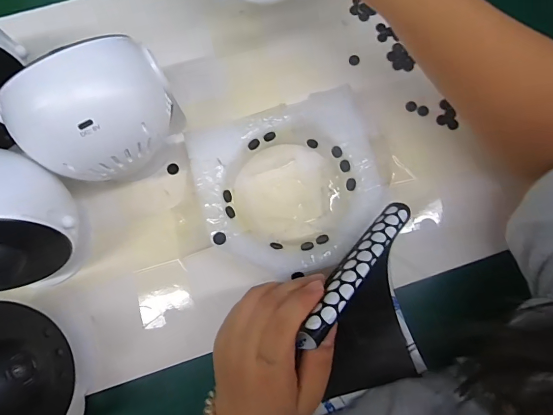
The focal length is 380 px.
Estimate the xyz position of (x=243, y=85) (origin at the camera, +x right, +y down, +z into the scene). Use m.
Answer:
(-0.031, -0.117, 0.363)

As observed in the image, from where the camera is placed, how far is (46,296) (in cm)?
31.3

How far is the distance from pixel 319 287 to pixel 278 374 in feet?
0.182

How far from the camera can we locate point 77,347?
31.6cm

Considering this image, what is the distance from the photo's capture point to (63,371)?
0.274 metres

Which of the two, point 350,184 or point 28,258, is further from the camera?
point 350,184

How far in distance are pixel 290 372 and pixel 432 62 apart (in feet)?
0.788

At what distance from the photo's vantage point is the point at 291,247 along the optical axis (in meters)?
0.306

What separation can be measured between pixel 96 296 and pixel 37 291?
45 mm

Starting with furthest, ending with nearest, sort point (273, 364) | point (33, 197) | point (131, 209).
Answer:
point (131, 209) → point (33, 197) → point (273, 364)

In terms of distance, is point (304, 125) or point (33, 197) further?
point (304, 125)

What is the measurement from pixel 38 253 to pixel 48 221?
3.6 cm

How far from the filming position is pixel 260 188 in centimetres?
34.0

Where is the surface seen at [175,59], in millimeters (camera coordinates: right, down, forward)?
(-94, -137, 352)

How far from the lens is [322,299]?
22.6 cm

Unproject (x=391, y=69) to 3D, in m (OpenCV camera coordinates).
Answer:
(0.110, -0.132, 0.363)

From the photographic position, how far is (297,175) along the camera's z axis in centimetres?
34.4

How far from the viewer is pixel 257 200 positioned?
33.8 centimetres

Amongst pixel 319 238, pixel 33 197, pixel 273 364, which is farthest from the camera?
pixel 319 238

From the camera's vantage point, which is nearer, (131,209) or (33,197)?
(33,197)

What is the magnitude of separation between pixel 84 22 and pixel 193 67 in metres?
0.094

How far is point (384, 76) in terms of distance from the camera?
0.363 meters

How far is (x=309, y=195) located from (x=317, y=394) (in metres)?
0.165
